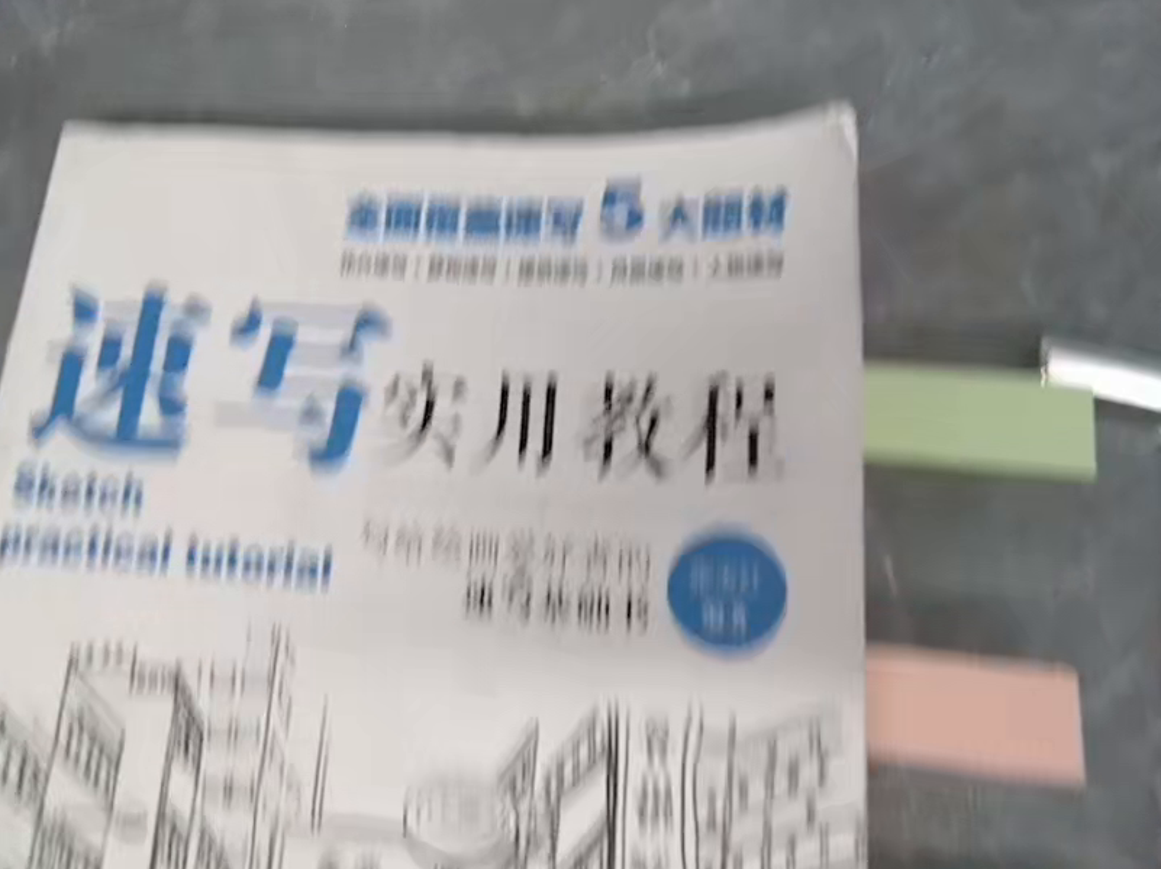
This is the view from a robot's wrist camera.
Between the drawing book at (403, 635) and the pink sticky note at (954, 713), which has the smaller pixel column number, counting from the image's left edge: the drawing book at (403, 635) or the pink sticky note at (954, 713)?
the drawing book
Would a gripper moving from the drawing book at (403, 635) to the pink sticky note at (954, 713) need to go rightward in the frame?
yes
